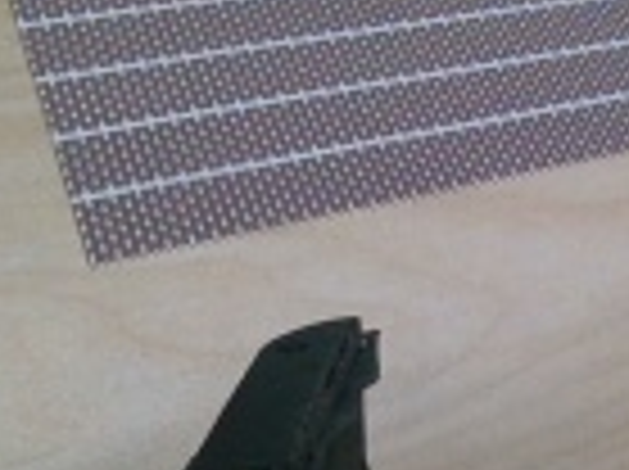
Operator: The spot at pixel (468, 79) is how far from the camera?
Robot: Its depth is about 0.189m.
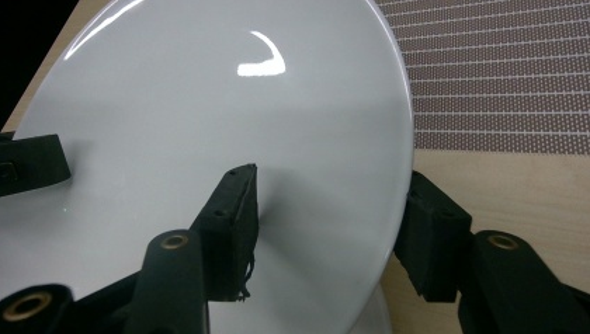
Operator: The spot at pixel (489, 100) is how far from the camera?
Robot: Its depth is about 0.183m.
